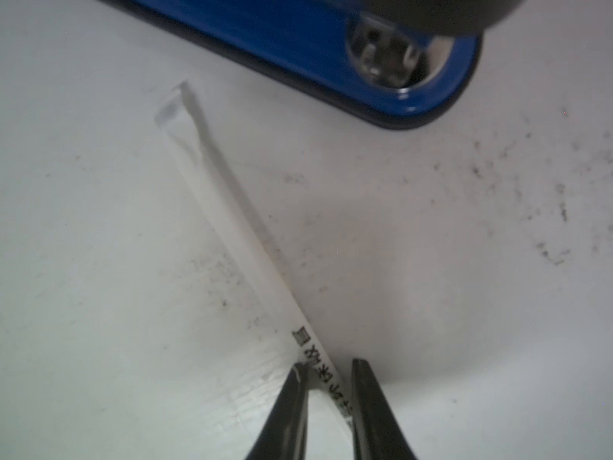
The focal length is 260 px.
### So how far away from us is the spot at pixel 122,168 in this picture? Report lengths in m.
Maybe 0.080 m.

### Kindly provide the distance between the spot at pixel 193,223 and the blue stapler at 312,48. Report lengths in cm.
It comes to 5.8 cm.

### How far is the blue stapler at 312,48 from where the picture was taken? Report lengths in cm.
That's 6.7 cm.

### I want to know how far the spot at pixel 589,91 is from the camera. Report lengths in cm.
Maybe 6.9 cm.

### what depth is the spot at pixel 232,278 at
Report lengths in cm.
It's roughly 8.4 cm from the lens.

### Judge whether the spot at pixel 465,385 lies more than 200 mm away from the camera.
No

